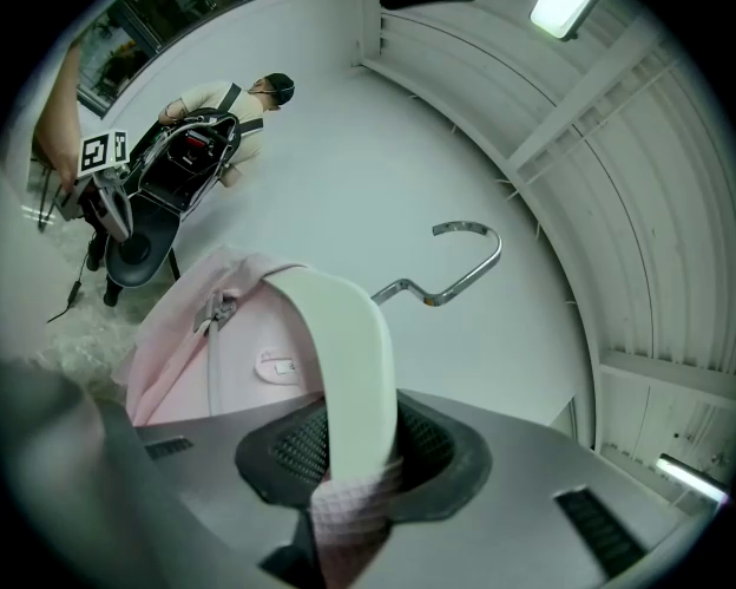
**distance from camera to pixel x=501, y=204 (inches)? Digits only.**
39.0

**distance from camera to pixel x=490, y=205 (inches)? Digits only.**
38.5

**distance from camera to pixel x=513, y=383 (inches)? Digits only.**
38.9

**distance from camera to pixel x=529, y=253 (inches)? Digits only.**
39.7

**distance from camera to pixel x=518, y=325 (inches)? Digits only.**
39.1

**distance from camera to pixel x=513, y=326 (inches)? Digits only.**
39.0

